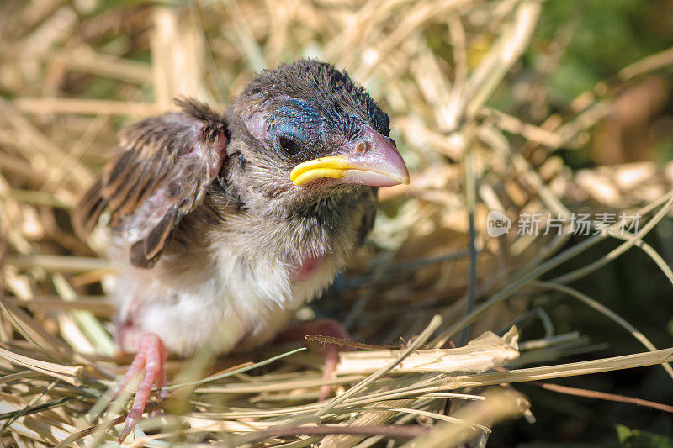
A grasp on the baby bird requires a jaw opening of about 37 mm.
